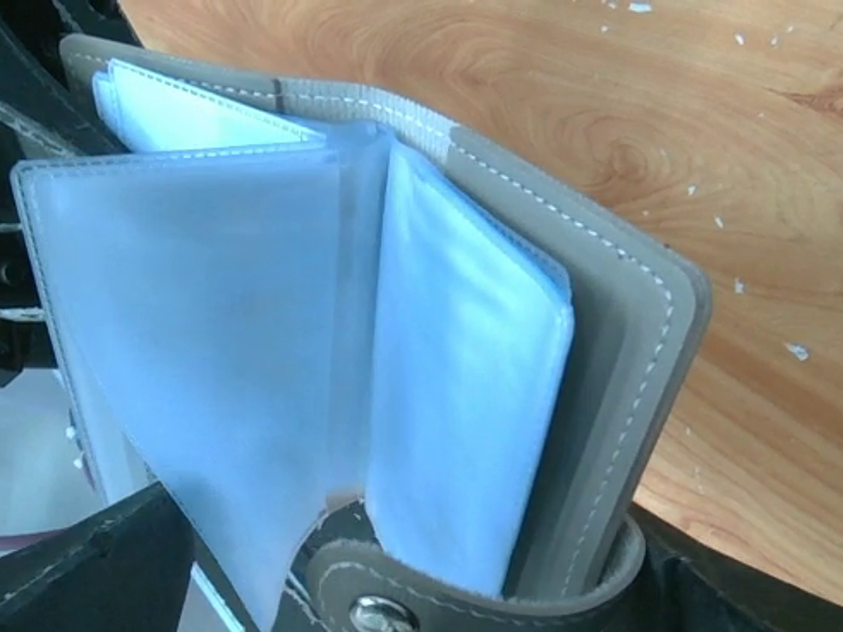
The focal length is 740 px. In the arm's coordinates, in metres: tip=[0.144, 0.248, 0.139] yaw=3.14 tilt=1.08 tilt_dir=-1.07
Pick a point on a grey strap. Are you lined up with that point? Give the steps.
Grey strap: at (469, 617)
Spot straight below the gripper: (387, 497)
Gap right in the image ≈ 0.050 m
Gap up in the image ≈ -0.009 m
Image right, in the arm's axes = (cos(yaw), sin(yaw)) = (cos(3.14), sin(3.14)) = (-1.000, 0.002)
Image up, in the arm's axes = (-sin(yaw), cos(yaw)) = (-0.002, -1.000)
Move = gap right × image right + gap up × image up = 0.050 × (-1.000, 0.002) + (-0.009) × (-0.002, -1.000) = (-0.050, 0.009) m
Goal = tip + move = (0.144, 0.248) + (-0.050, 0.009) = (0.094, 0.257) m
Length of the move = √((-0.050)² + 0.009²) = 0.051 m
Lined up (within 0.02 m)? 0.051 ≥ 0.02, so no
